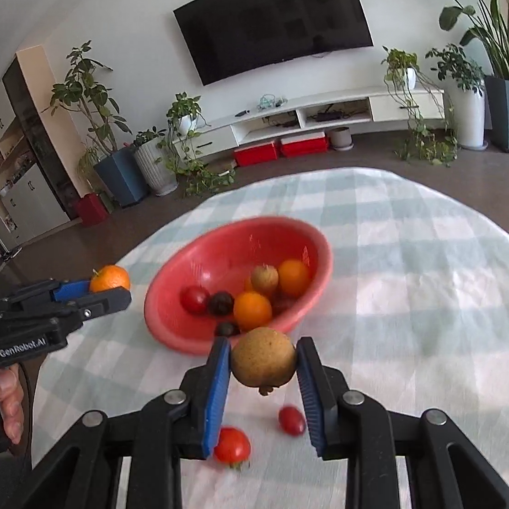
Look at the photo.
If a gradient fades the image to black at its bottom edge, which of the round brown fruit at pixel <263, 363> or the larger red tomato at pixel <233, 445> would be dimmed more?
the larger red tomato
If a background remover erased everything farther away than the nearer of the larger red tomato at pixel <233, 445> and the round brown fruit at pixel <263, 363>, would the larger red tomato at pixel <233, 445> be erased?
yes
